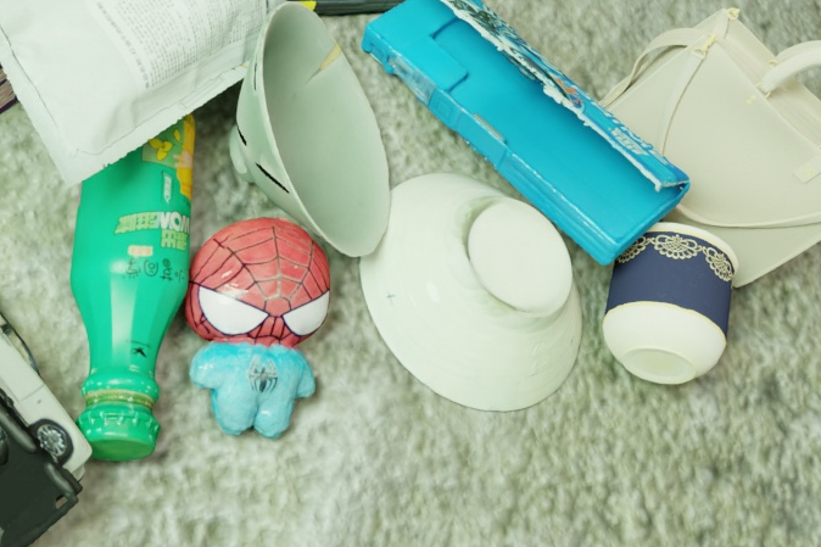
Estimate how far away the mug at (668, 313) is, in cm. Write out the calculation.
Edge pixels: (668, 222), (668, 384)
True size ~ 11.5 cm
Size in the image = 384 - 222 = 162 px
Focal length ~ 1120 px
Depth = focal length * true size / size in the image = 1120 * 11.5 / 162 = 79.5 cm
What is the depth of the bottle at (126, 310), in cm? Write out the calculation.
Edge pixels: (135, 150), (122, 462)
True size ~ 18.0 cm
Size in the image = sqrt((135 - 122)**2 + (462 - 150)**2) = 312 px
Depth = focal length * true size / size in the image = 1120 * 18.0 / 312 = 64.6 cm
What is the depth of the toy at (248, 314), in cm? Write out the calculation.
Edge pixels: (271, 217), (234, 435)
True size ~ 13.2 cm
Size in the image = sqrt((271 - 234)**2 + (435 - 217)**2) = 221 px
Depth = focal length * true size / size in the image = 1120 * 13.2 / 221 = 66.9 cm
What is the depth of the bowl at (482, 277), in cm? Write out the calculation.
Edge pixels: (466, 177), (466, 407)
True size ~ 15.6 cm
Size in the image = 407 - 177 = 230 px
Depth = focal length * true size / size in the image = 1120 * 15.6 / 230 = 76.0 cm
